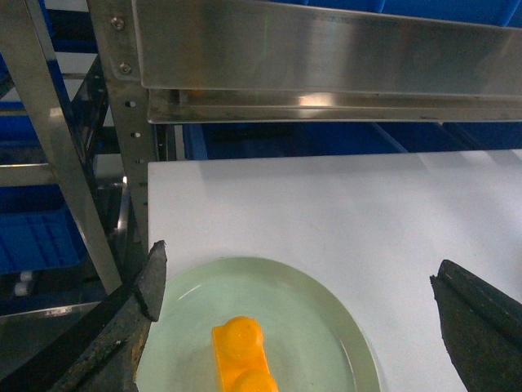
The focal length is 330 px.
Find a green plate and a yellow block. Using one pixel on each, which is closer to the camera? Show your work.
Green plate: pixel (326, 327), depth ≈ 26.3 cm
Yellow block: pixel (242, 359), depth ≈ 19.4 cm
Comparison: 19.4 < 26.3
Closer: yellow block
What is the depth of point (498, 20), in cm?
30.3
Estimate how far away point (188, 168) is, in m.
0.37
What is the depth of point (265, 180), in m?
0.38
